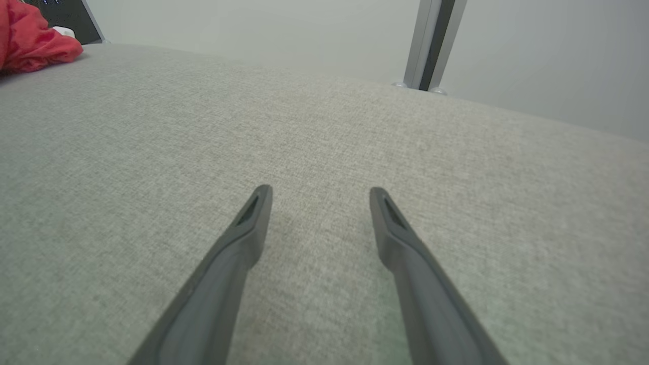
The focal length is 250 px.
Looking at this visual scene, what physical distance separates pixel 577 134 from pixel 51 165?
0.357 meters

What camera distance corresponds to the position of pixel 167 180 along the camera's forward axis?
13.3 cm

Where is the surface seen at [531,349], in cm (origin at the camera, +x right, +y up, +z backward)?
(6.8, -5.6, -7.7)

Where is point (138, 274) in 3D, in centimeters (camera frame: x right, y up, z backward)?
(-7.3, -3.8, -9.6)

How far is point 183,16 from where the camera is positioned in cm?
62.6

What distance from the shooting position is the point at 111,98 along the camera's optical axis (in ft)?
0.682

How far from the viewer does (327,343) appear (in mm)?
79

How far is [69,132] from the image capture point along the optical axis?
0.558 ft

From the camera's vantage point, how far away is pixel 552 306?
8.6 centimetres

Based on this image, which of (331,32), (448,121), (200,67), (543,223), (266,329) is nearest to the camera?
(266,329)

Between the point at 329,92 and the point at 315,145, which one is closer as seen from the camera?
the point at 315,145

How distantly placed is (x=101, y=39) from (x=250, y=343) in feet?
3.885

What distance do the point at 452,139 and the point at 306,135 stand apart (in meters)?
0.097

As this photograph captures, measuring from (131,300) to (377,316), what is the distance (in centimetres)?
9.0

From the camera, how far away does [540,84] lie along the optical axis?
41.5 cm

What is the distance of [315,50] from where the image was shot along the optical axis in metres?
0.540

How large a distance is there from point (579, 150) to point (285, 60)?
56.3 centimetres

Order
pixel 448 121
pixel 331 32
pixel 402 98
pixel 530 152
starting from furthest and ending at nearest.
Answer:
1. pixel 331 32
2. pixel 402 98
3. pixel 448 121
4. pixel 530 152

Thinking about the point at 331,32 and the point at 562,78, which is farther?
the point at 331,32

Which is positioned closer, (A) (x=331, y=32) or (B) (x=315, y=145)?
(B) (x=315, y=145)

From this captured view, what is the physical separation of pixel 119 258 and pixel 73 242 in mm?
28

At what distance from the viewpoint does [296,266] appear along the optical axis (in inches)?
3.85

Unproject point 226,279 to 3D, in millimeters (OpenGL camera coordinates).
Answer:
(-25, -26, -65)
